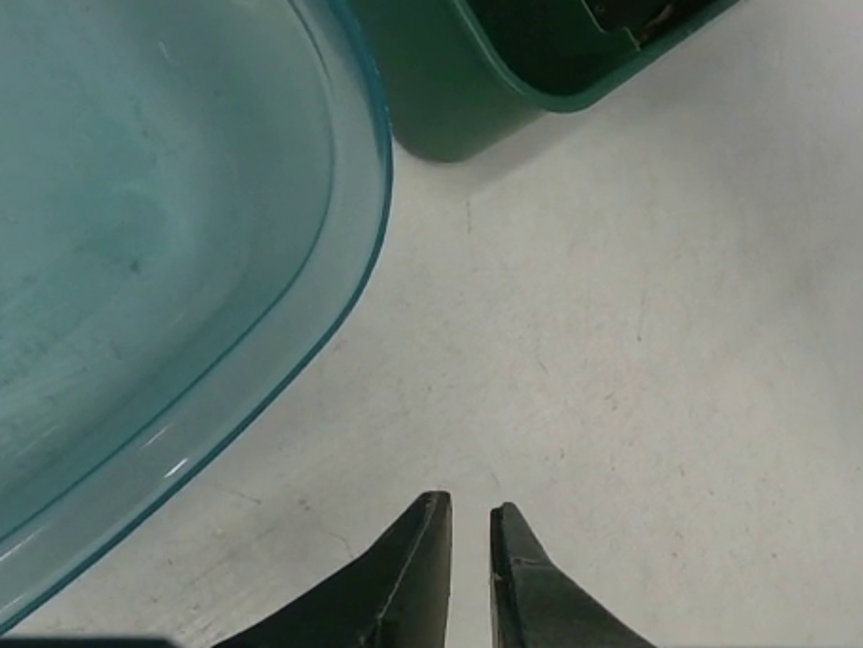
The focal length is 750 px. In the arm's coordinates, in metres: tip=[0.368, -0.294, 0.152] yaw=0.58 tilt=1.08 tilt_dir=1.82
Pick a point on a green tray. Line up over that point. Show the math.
Green tray: pixel (457, 40)
Going straight down, the gripper lands at: (287, 507)
Offset right in the picture ≈ 0.023 m
Offset up in the picture ≈ 0.139 m
Picture right, in the arm's axes = (cos(yaw), sin(yaw)) = (cos(0.58), sin(0.58)) = (0.836, 0.548)
Picture up, in the arm's axes = (-sin(yaw), cos(yaw)) = (-0.548, 0.836)
Move = offset right * picture right + offset up * picture up = 0.023 * (0.836, 0.548) + 0.139 * (-0.548, 0.836) = (-0.057, 0.129) m
Target = tip + move = (0.368, -0.294) + (-0.057, 0.129) = (0.311, -0.165) m
Distance to move = sqrt((-0.057)^2 + 0.129^2) = 0.141 m
Already lined up (within 0.02 m)? 0.141 >= 0.02, so no
